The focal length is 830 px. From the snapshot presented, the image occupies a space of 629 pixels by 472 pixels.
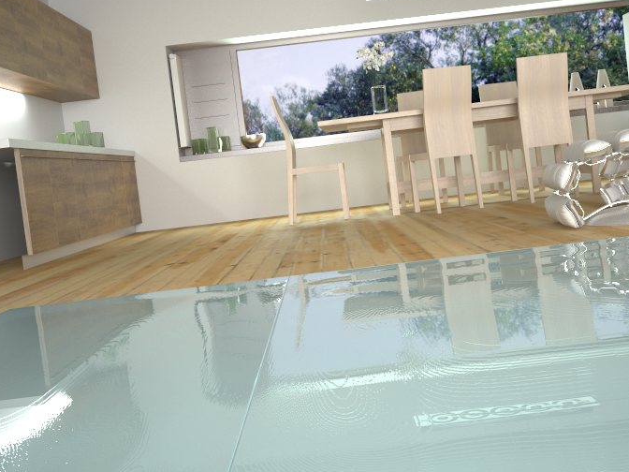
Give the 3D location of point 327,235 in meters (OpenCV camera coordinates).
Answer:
(0.08, 0.00, 5.07)

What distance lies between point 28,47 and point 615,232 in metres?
4.65

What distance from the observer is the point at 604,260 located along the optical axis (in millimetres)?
2687

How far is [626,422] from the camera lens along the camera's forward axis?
1.16 meters

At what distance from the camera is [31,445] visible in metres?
1.41

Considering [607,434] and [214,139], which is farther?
[214,139]

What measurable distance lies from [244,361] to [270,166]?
21.1 feet

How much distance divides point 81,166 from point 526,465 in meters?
5.80

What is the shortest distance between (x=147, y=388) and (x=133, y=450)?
404mm

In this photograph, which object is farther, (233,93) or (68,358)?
(233,93)

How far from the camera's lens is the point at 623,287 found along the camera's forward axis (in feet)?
7.12

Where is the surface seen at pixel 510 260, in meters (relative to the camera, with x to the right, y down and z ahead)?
(0.70, 0.09, 2.95)

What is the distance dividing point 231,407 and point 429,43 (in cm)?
751

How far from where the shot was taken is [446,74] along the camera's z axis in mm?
5762

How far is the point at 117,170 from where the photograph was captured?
750 cm

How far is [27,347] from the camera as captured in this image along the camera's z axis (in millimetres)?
2361

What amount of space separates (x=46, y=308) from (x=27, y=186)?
88.4 inches

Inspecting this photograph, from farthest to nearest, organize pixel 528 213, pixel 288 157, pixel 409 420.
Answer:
pixel 288 157, pixel 528 213, pixel 409 420

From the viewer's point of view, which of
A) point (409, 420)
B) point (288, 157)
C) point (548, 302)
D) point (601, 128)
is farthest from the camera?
point (601, 128)

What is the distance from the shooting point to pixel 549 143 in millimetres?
5787

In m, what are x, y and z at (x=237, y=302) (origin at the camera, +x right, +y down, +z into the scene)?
(-0.25, 0.22, 2.75)

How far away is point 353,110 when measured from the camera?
8573mm
